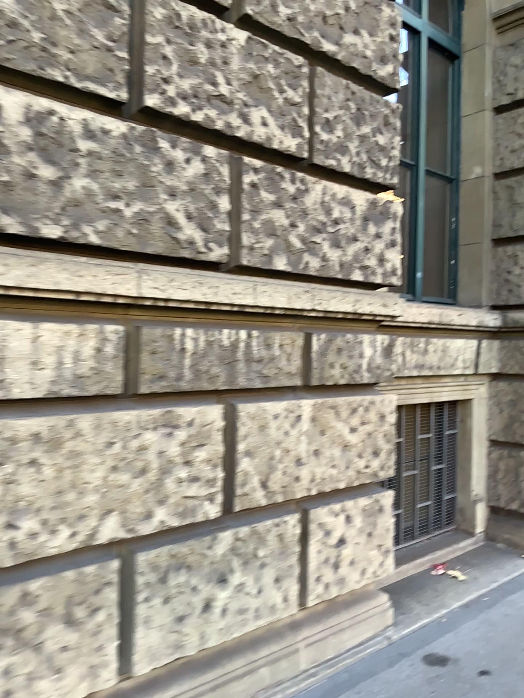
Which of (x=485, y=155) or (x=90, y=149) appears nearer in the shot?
(x=90, y=149)

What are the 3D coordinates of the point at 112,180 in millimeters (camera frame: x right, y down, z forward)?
(-514, -558, 2002)

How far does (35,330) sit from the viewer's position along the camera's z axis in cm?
184

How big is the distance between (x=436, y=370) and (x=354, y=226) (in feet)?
4.66

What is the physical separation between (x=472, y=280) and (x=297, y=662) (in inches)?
119

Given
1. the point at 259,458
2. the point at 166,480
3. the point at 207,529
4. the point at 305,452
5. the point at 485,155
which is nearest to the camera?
the point at 166,480

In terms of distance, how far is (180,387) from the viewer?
2.21 meters

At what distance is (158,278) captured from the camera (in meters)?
2.10

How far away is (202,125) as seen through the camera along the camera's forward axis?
2260 millimetres

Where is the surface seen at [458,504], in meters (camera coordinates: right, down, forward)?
(1.50, 1.24, 4.41)

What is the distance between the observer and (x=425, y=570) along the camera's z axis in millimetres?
3801

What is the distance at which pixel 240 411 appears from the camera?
2.40 metres

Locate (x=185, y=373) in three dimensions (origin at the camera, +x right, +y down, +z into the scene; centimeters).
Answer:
(-29, 12, 223)

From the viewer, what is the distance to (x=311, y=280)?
265cm

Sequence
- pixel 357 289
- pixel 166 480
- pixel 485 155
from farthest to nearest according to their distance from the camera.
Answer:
pixel 485 155 > pixel 357 289 > pixel 166 480

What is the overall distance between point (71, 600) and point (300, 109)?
2.19 metres

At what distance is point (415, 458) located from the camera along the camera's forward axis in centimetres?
411

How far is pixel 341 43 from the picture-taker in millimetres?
2760

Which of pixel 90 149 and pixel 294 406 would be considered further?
pixel 294 406

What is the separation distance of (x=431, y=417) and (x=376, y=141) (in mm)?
2118

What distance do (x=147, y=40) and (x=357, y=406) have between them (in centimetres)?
184

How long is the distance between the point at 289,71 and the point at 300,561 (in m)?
2.21

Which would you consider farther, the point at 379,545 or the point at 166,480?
the point at 379,545
